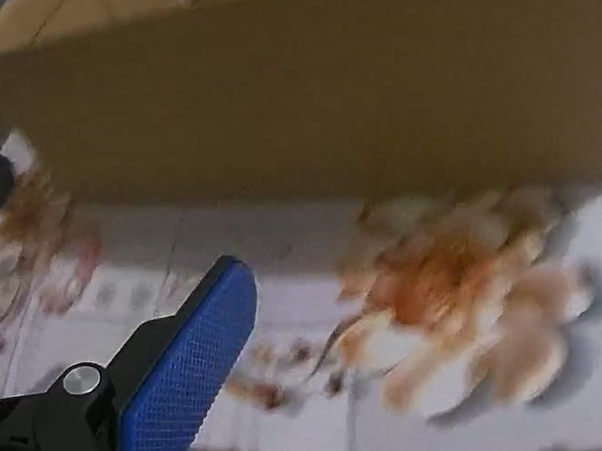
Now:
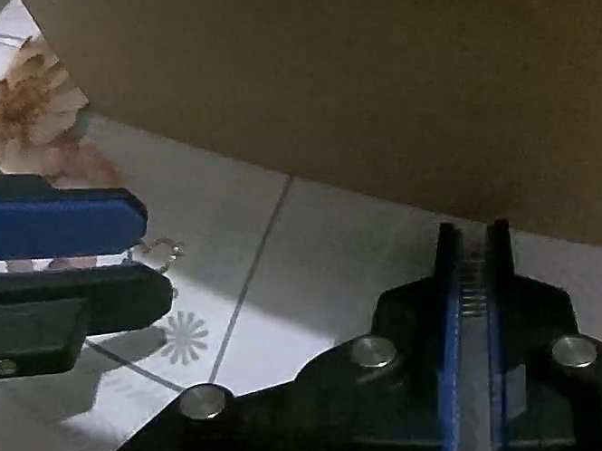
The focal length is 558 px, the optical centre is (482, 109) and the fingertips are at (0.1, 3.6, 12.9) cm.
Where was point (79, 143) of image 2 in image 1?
[71, 221]
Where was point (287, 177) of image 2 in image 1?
[183, 209]
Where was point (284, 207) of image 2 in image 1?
[183, 223]
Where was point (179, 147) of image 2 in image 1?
[126, 208]
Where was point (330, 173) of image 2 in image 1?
[210, 199]
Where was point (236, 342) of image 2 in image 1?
[166, 291]
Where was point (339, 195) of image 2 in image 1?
[214, 209]
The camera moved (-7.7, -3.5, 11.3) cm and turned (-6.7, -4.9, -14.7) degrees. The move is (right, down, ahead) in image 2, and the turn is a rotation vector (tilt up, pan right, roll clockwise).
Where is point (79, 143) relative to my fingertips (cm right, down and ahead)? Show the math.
In image 1: (71, 221)
Lens distortion: large, but it mostly cancels out here
Corrected for the turn = (71, 221) rotated by (6.7, 4.9, 14.7) degrees = (136, 56)
Disparity in y = 56 - 143 = -87 px
Pixels from centre = 56 - 109 = -53 px
Depth = (focal length * move down - pixels from centre * move ahead) / disparity = (558 * (-3.5) - (-53) * 11.3) / (-87) = (-1953 - (-598.9)) / (-87) = -1354.1 / (-87) = 15.6 cm
Right of the camera ~ -14.0 cm
Down from the camera ~ 1.2 cm
From the fingertips = (right, down, depth) - fingertips = (-14.0, 1.2, 15.6) - (0.1, 3.6, 12.9) = (-14.1, -2.4, 2.7) cm
Is that point where the fingertips would close? no
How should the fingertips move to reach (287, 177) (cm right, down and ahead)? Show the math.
In image 1: (183, 209)
Lens distortion: large, but it mostly cancels out here
Corrected for the turn = (183, 209) rotated by (6.7, 4.9, 14.7) degrees = (237, 72)
Disparity in y = 72 - 177 = -105 px
Pixels from centre = 72 - 109 = -37 px
Depth = (focal length * move down - pixels from centre * move ahead) / disparity = (558 * (-3.5) - (-37) * 11.3) / (-105) = (-1953 - (-418.1)) / (-105) = -1534.9 / (-105) = 14.6 cm
Right of the camera ~ -5.4 cm
Down from the camera ~ 1.9 cm
From the fingertips = (right, down, depth) - fingertips = (-5.4, 1.9, 14.6) - (0.1, 3.6, 12.9) = (-5.5, -1.7, 1.7) cm
Is that point where the fingertips would close? no
